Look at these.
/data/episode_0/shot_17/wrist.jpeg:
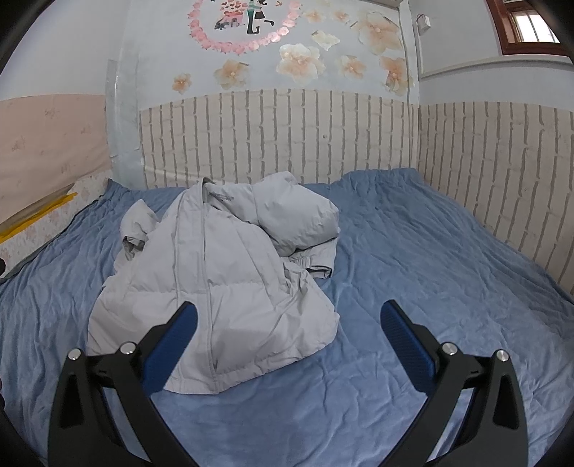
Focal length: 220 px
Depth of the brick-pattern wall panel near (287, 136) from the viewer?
126.0 centimeters or so.
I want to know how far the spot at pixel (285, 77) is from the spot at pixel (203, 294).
About 129.7 centimeters, straight-line.
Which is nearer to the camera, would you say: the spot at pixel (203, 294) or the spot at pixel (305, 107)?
The spot at pixel (203, 294) is closer.
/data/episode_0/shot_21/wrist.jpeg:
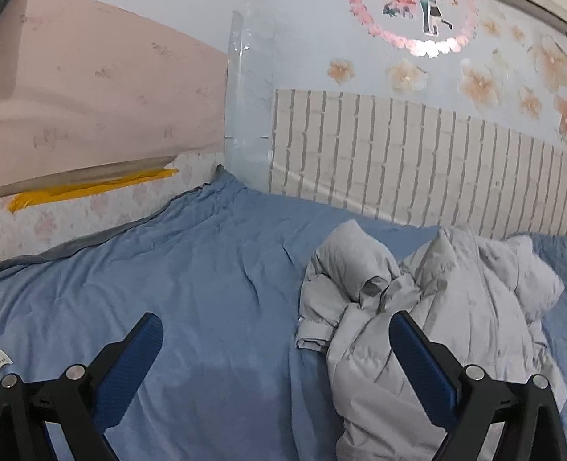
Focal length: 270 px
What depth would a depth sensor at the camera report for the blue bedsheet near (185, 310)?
That's 52.6 centimeters.
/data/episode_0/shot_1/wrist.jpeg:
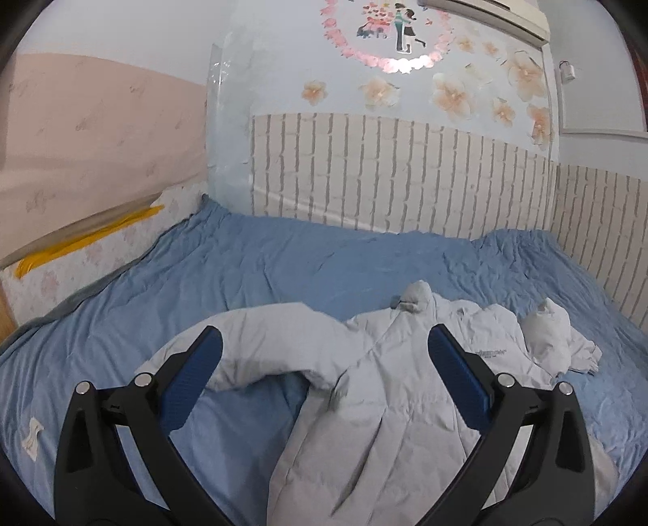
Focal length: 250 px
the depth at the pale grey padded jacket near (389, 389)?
Looks like 29.4 centimeters.
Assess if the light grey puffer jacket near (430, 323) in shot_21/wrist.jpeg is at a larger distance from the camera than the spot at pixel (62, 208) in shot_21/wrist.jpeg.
No
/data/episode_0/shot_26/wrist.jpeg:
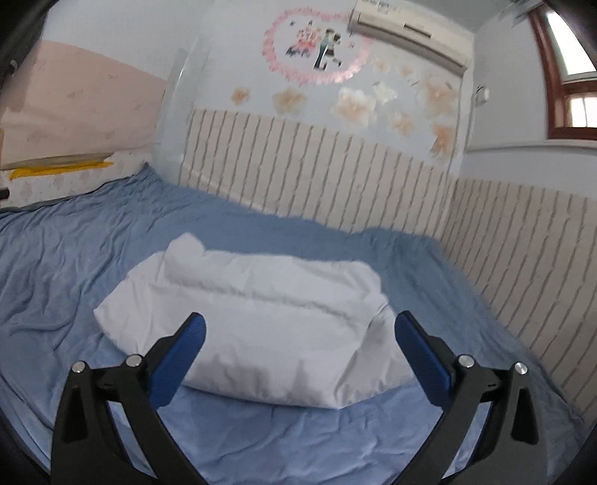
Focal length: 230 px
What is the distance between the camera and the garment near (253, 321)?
Depth: 32.0 centimeters.
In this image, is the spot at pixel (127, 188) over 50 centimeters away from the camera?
Yes
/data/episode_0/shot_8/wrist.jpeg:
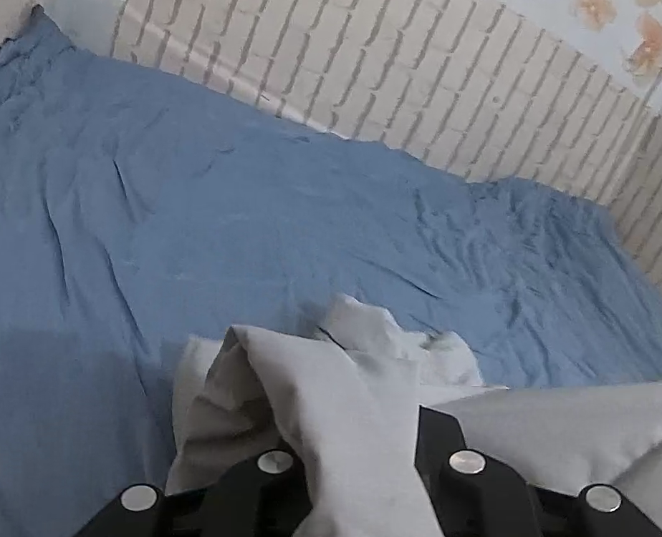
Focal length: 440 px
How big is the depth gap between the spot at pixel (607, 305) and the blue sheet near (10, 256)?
Close to 54.0 centimeters.
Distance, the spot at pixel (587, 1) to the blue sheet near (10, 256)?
Somewhere around 167.3 centimeters.
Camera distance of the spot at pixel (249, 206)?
Estimated at 76.2 centimeters.
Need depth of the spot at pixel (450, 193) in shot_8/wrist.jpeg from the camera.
It's about 124.4 centimeters away.
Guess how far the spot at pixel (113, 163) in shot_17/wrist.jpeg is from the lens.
Estimated at 118.2 centimeters.
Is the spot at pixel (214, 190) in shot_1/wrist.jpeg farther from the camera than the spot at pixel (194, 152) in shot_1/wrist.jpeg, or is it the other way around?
Probably the spot at pixel (214, 190) in shot_1/wrist.jpeg.
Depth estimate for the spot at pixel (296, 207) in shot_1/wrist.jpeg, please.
Approximately 133.2 centimeters.
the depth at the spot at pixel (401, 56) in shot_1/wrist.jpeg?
I'd say 95.5 centimeters.
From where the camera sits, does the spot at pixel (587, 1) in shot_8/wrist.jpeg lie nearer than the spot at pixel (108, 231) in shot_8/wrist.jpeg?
No
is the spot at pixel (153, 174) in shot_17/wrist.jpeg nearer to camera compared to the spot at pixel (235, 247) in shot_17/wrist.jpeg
No
